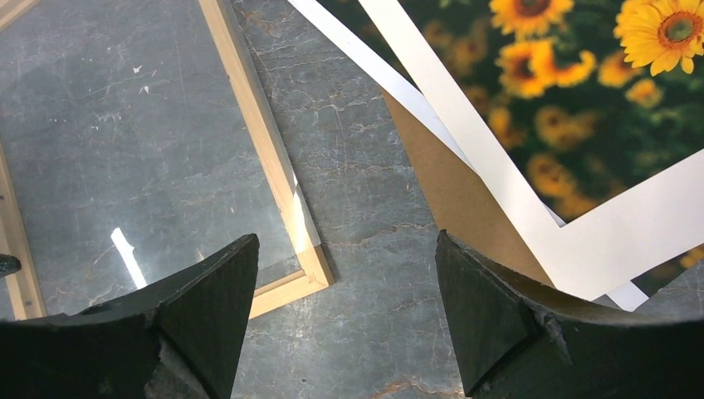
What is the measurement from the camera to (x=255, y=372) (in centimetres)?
31.0

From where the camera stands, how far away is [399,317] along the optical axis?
27.9cm

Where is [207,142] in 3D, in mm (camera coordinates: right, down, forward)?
(-133, -54, 335)

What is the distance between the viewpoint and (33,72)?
40.2 centimetres

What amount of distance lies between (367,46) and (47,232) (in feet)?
1.273

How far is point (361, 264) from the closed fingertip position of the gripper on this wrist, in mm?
144

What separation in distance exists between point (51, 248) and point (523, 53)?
0.490m

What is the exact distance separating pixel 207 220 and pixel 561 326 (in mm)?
318

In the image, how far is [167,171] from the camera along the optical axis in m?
0.346

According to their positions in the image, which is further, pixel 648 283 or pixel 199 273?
pixel 648 283

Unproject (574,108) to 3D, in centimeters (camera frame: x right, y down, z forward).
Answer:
(15.8, -6.5, 25.1)

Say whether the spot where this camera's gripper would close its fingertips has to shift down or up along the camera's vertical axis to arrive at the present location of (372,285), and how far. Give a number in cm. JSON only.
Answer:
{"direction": "down", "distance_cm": 5.1}

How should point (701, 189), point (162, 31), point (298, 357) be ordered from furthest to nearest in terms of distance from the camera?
point (162, 31) → point (298, 357) → point (701, 189)

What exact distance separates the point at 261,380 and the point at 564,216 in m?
0.274

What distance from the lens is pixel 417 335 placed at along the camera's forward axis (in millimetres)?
275

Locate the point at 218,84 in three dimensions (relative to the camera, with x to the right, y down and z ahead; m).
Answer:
(-0.123, -0.109, 0.334)

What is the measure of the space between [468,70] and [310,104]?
0.131m

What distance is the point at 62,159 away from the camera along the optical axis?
0.384m

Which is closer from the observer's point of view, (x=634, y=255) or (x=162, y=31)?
(x=634, y=255)

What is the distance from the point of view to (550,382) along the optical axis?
0.065 metres

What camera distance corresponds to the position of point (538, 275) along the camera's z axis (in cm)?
25.2

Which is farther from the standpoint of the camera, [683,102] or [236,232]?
[236,232]

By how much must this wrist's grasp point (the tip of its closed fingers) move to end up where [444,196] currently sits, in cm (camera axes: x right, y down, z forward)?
(7.3, -2.0, 12.3)

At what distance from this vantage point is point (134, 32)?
36.5 cm

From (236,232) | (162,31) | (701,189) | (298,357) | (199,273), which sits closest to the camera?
(199,273)

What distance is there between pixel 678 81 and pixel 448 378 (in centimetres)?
25.7

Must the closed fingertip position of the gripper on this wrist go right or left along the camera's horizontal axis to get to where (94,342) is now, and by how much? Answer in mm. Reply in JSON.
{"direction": "left", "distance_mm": 37}
